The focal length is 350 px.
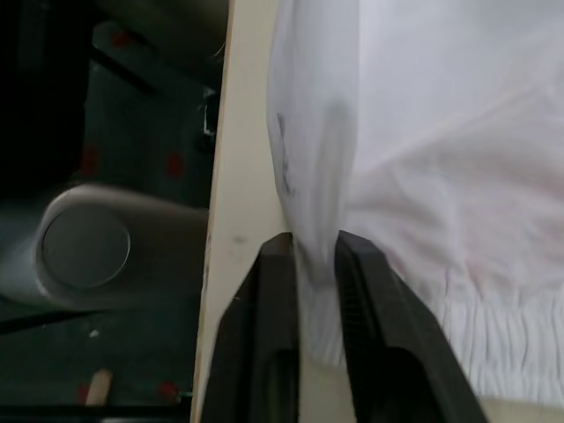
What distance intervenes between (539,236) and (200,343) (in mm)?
102

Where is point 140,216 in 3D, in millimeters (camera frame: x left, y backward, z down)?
(108, -270, 5)

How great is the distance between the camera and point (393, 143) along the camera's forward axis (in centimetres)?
10.0

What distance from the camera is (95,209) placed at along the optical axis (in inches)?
9.85

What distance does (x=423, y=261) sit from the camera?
0.09 meters

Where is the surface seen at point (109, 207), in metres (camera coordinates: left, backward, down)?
(0.126, -0.255, -0.002)

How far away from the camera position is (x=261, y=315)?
6.4 cm

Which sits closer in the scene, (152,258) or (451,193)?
(451,193)

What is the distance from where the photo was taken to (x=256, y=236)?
0.11 metres

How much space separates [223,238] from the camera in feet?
0.36

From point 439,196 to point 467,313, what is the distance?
0.03 m

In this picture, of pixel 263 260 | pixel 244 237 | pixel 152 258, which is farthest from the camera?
pixel 152 258

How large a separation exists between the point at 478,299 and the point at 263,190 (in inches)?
2.63

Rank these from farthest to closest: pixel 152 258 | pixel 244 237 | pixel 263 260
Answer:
pixel 152 258 → pixel 244 237 → pixel 263 260

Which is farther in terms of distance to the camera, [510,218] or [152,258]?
[152,258]

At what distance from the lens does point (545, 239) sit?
92 millimetres

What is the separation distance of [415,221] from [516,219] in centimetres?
2.7

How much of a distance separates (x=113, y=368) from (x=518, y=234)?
974 mm

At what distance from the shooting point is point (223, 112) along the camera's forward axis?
0.379 ft

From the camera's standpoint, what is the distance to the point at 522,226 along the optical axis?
0.305ft

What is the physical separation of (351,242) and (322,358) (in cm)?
3.4

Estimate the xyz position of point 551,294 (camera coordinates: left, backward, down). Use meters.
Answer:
(-0.071, -0.089, 0.022)

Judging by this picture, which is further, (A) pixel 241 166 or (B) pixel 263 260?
(A) pixel 241 166
